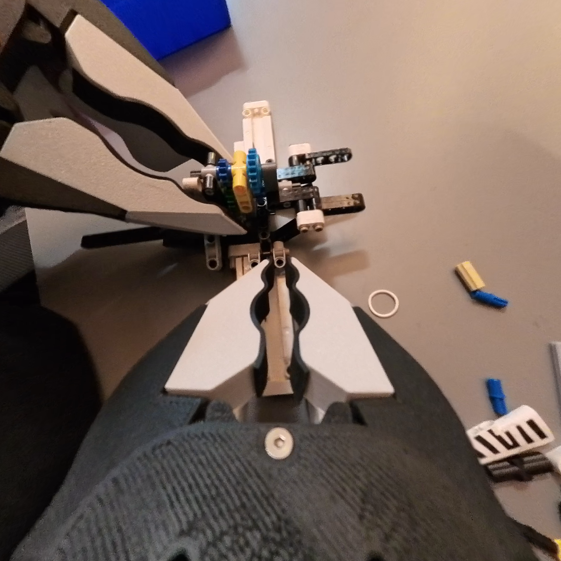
> Given 4 inches, is point 54,350 nearer the camera than that? (yes/no)
no
> Is it point 352,352 or point 425,198 that's closer to the camera?
point 352,352
> Report the point-to-point distance between point 148,405 and point 54,350. Answer in inches. Digits only.
6.4
> How far from the camera would you say point 196,528 is in inches? Digits only.
1.5
> camera to point 148,405 longer than camera to point 287,419? (yes/no)
no
> Find the distance between point 531,506 and the camera. Answer in inches. Digits only.
4.1
